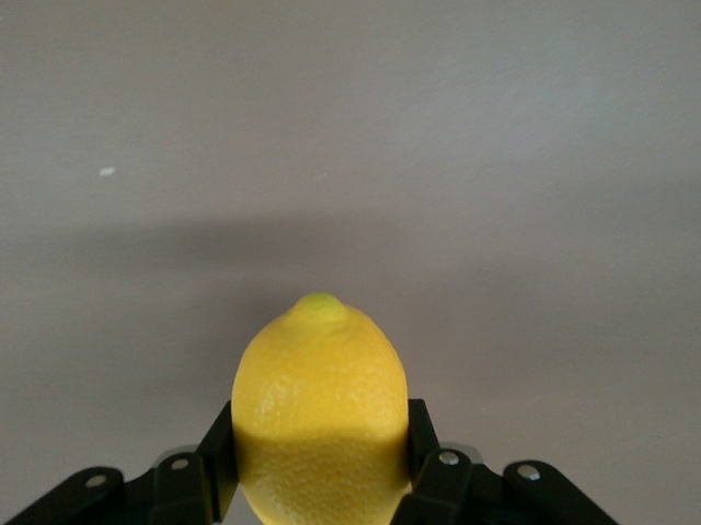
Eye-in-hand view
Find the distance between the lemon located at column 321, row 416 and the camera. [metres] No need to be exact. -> The depth is 0.12 m.
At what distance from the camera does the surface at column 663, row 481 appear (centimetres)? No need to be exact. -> Somewhere near 30 cm.
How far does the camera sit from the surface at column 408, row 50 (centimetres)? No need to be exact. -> Around 24 cm.
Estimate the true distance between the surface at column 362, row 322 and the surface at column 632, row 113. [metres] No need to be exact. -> Roughly 0.22 m in a straight line.
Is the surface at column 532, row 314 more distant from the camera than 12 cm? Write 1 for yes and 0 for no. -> 1
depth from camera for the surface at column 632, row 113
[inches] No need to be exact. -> 10 in, roughly.
